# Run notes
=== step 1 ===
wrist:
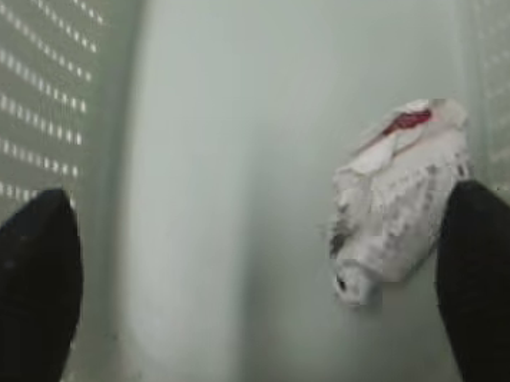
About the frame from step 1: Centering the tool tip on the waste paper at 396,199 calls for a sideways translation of 42 millimeters right.
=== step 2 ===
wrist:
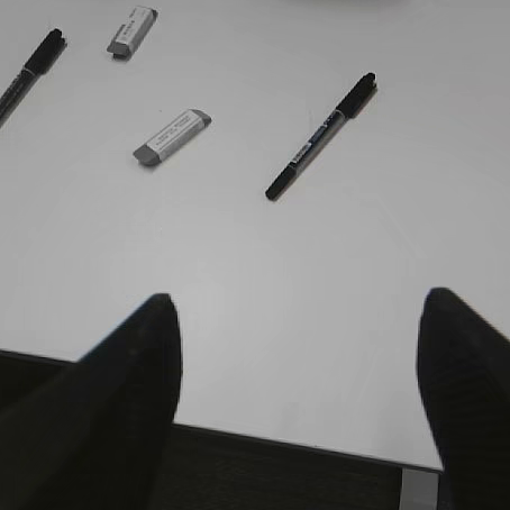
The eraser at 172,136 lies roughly 314 millimeters from the fingertips.
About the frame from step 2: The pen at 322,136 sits 301 millimeters from the gripper's fingertips.
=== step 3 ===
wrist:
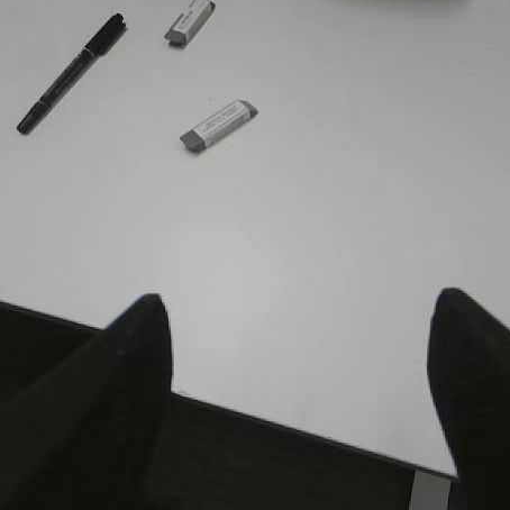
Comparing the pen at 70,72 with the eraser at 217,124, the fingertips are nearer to the eraser.
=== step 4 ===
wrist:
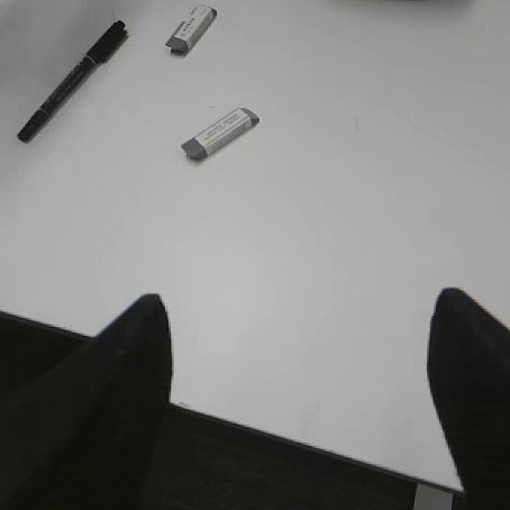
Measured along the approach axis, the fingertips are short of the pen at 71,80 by 362 millimeters.
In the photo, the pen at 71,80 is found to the left of the gripper.
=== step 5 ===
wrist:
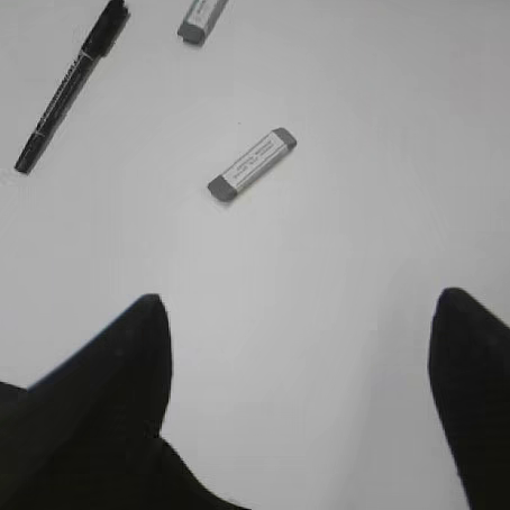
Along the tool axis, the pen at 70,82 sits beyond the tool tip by 280 millimeters.
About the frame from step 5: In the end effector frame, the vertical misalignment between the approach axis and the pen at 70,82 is 3 millimeters up.
